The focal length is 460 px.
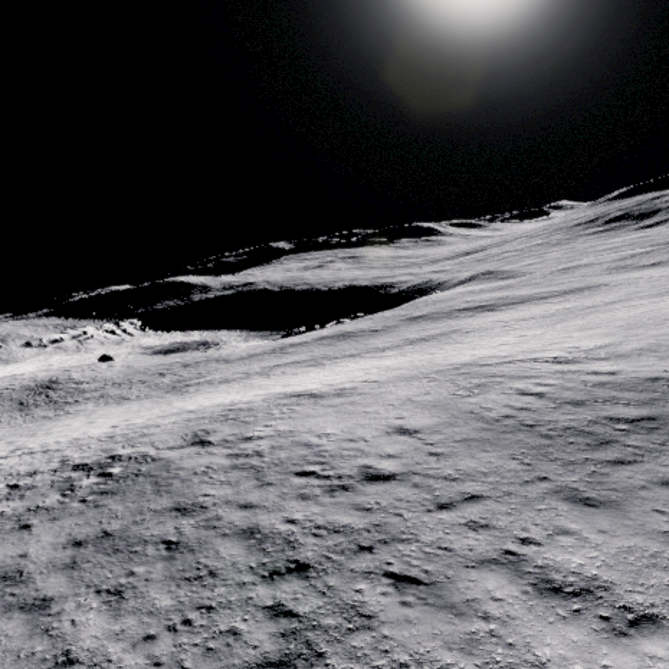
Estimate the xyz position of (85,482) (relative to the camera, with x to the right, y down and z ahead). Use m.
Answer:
(-8.39, 5.03, 16.02)

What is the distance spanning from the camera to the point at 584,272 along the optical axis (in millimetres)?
67760

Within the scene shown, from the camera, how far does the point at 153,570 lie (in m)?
10.1

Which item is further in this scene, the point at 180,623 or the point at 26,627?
the point at 26,627

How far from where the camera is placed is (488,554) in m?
8.42

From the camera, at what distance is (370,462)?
1314 cm

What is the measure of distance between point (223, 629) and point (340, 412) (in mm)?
10903

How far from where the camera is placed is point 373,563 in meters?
8.86

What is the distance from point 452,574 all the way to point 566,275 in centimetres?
7058

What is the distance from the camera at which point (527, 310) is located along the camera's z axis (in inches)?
1827

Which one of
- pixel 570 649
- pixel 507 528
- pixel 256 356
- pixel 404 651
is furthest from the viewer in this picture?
pixel 256 356

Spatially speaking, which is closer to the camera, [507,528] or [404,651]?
[404,651]

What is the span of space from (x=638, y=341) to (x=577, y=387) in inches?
265

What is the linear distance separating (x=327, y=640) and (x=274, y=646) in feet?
2.86

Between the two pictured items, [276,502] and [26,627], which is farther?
[276,502]

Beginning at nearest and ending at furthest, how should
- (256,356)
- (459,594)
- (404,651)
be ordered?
(404,651), (459,594), (256,356)

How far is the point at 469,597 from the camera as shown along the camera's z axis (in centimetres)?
753

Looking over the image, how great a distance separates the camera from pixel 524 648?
21.1 ft

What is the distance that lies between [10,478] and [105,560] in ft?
33.5

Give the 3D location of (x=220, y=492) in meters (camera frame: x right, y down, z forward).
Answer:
(-3.17, 4.46, 13.13)

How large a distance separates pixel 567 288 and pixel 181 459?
2104 inches

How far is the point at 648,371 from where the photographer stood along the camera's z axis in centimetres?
1564

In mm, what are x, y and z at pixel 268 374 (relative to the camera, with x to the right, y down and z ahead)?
(-5629, 3519, 39977)
